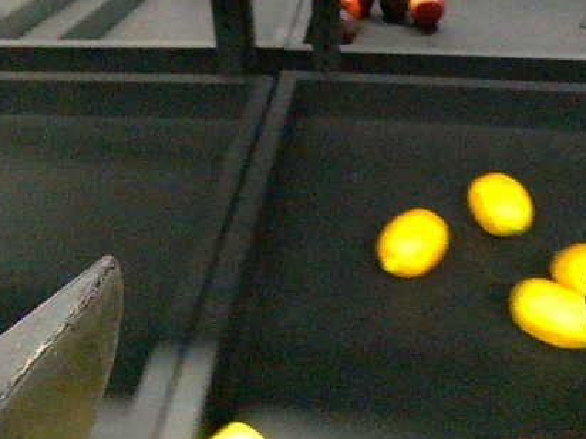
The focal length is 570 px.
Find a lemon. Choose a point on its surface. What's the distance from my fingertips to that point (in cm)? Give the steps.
Where the fingertips would meet: at (352, 281), depth ≈ 10.0 cm
Lemon: at (413, 243), depth ≈ 61.8 cm
Forward = object depth - fingertip depth = 61.8 - 10.0 = 51.8 cm
Right of the fingertips ≈ 10.7 cm
Down from the fingertips ≈ 7.5 cm
Total distance = sqrt(forward^2 + right^2 + down^2) = sqrt(51.8^2 + 10.7^2 + 7.5^2) = 53.4 cm
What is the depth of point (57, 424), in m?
0.079
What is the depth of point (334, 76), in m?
0.875
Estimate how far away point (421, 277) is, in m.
0.630
